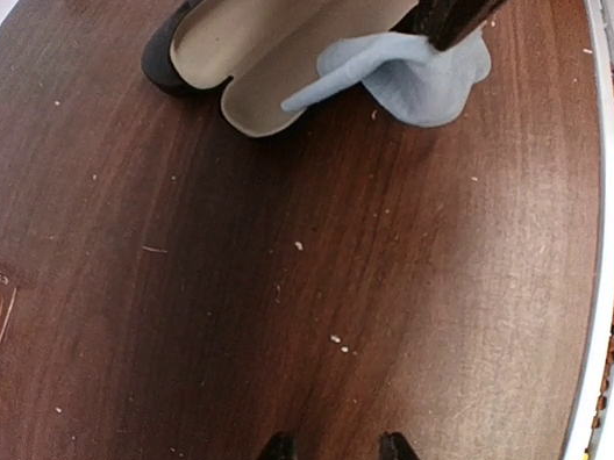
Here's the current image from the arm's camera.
A string stretched from pixel (288, 396) to pixel (238, 228) would measure 9.3 cm.
Pixel (358, 331) appears at a camera distance of 18.2 cm.
Depth-wise, of pixel (243, 195) and pixel (288, 396), the nearer is pixel (288, 396).
The camera's distance to pixel (220, 228) comes out to 21.4 cm.
As far as I can tell, pixel (401, 196) is 19.6 cm from the camera.
